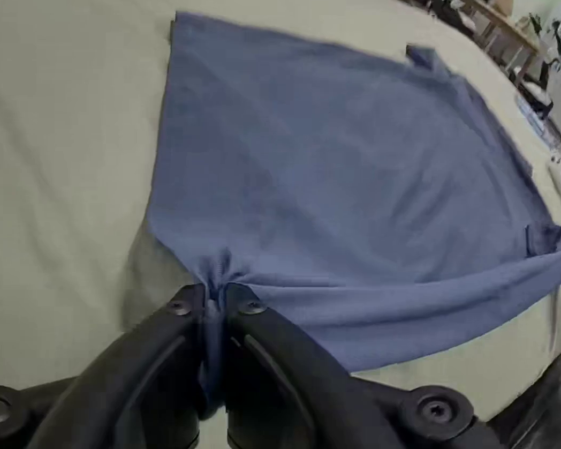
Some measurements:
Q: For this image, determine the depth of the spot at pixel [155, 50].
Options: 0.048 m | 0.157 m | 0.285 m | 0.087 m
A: 0.285 m
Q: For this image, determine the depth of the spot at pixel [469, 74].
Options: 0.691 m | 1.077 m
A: 0.691 m
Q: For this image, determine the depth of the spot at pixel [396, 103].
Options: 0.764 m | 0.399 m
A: 0.399 m
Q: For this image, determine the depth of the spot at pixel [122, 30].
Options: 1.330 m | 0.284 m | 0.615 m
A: 0.284 m
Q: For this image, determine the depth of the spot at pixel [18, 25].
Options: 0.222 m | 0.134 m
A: 0.222 m
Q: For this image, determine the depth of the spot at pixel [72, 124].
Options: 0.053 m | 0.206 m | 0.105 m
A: 0.206 m
